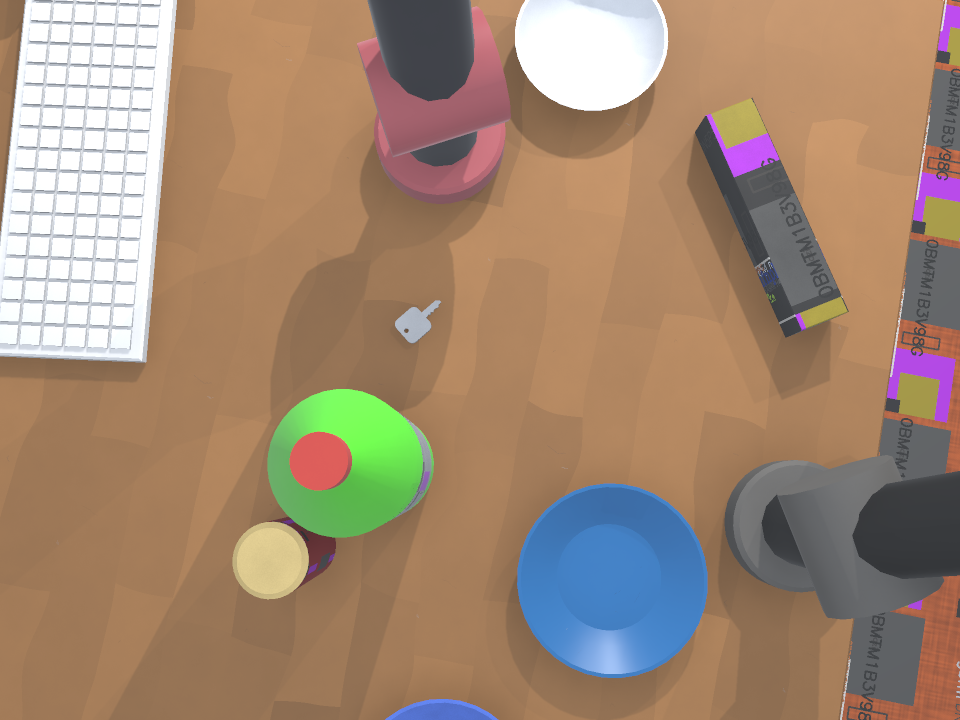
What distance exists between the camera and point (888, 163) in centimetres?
81.9

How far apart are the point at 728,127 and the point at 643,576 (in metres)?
0.380

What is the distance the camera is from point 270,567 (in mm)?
645

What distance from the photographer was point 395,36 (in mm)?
590

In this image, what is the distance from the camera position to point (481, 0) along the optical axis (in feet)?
2.744

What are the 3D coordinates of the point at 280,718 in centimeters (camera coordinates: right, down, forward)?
(-16.3, 29.2, 76.3)

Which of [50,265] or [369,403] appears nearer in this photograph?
[369,403]

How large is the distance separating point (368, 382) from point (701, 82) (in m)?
0.395

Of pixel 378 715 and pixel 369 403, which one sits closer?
pixel 369 403

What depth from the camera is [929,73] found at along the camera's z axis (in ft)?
2.719

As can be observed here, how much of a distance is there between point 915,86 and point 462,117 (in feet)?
1.420

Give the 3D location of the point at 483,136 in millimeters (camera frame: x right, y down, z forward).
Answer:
(3, -188, 785)

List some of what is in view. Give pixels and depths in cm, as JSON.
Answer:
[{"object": "bottle", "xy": [347, 463], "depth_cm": 47.8}, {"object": "can", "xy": [280, 558], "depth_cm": 64.6}]

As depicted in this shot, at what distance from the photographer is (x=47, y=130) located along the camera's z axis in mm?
804

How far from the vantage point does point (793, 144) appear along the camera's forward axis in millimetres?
821

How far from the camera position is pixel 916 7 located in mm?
836

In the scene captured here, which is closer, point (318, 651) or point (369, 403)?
point (369, 403)

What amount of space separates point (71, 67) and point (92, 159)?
0.280ft
